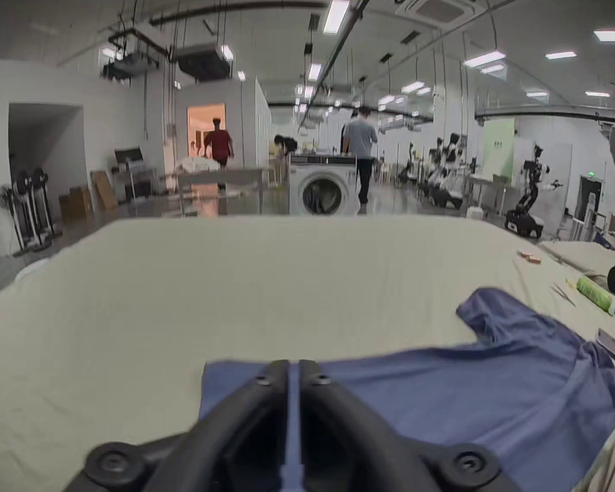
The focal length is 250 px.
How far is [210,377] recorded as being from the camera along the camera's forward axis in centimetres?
27.5

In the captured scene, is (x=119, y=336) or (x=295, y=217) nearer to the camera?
(x=119, y=336)

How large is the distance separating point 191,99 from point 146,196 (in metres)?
3.06

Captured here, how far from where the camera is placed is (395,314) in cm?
42.7

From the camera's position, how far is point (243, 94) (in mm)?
5796

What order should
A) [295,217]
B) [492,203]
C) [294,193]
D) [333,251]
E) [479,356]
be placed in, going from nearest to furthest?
[479,356], [333,251], [295,217], [294,193], [492,203]

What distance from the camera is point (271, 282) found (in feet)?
1.73

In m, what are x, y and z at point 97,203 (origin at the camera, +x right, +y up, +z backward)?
(-4.399, 0.949, -3.921)

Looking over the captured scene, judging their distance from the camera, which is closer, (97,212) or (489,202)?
(97,212)

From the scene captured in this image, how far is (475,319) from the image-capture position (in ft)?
1.30

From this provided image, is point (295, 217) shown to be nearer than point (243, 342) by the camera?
No

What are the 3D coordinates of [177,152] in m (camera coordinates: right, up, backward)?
(-3.668, 2.727, -6.111)

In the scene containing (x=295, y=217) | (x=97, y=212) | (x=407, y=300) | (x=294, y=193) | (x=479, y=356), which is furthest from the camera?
(x=97, y=212)

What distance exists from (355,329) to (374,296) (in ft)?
0.38

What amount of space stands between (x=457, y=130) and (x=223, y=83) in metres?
6.67

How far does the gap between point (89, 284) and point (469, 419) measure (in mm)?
787

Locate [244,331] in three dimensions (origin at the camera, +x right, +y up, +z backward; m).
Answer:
(-0.101, -0.138, -0.374)

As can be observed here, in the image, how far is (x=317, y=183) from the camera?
2163mm

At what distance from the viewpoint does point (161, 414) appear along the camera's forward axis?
0.21 metres

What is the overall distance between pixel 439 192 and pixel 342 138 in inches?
88.71

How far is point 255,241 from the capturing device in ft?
2.50

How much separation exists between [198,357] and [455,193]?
17.569 ft

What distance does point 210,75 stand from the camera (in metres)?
5.14
